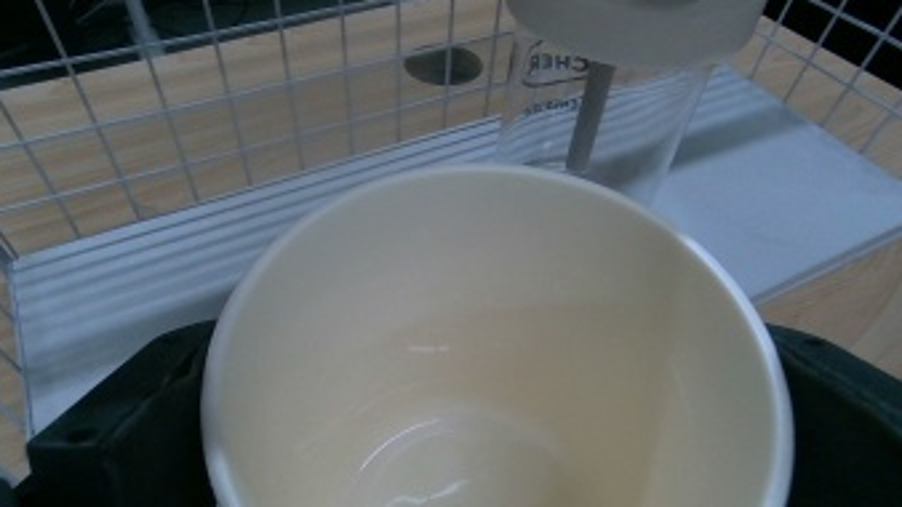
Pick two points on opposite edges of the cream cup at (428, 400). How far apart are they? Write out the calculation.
Physical size ~ 7.7 cm
Edge pixels: (204, 400), (788, 400)
Size in pixels = 788 - 204 = 584 px
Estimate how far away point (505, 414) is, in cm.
13.3
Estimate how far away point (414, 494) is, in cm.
12.2
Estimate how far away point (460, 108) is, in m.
0.334
